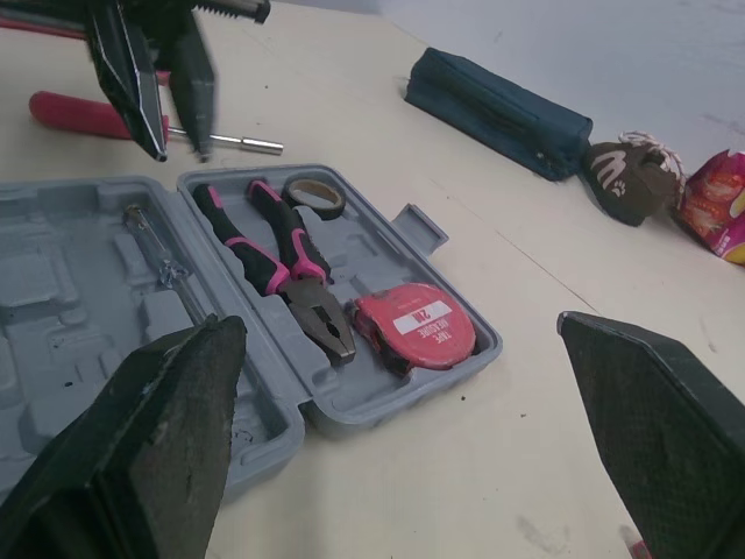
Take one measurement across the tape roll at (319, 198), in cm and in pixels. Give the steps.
Actual size ~ 4.5 cm
Edge pixels: (286, 184), (344, 209)
Size in the image = sqrt((344 - 286)**2 + (209 - 184)**2) = 63 px
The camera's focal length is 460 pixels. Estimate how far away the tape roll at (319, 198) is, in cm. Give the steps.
Depth = focal length * actual size / size in the image = 460 * 4.5 / 63 = 32.9 cm
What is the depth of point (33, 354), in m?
0.184
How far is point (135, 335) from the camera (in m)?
0.205
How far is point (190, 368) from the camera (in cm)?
7.0
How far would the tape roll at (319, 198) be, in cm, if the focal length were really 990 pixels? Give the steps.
Depth = focal length * actual size / size in the image = 990 * 4.5 / 63 = 70.7 cm
